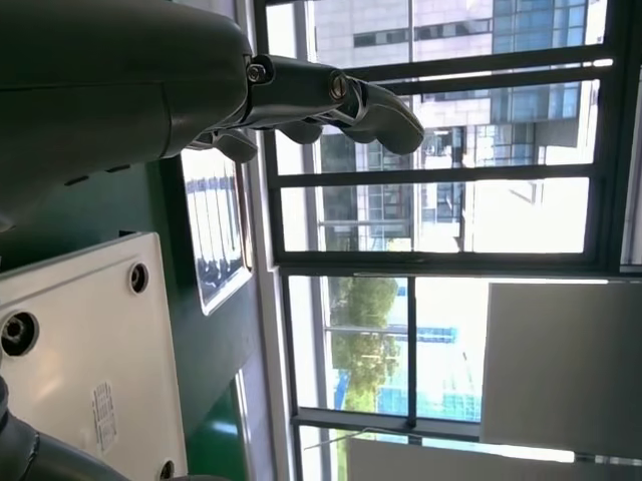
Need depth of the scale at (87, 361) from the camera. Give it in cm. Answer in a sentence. Along the camera's viewing axis, the scale at (87, 361) is 35 cm out.
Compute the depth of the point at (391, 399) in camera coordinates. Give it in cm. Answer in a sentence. The point at (391, 399) has a depth from the camera of 321 cm.
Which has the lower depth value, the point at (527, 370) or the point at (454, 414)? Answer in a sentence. Between the point at (527, 370) and the point at (454, 414), the one that comes first in depth is the point at (527, 370).
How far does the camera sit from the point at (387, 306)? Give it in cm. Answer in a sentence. Seen from the camera, the point at (387, 306) lies at a depth of 307 cm.
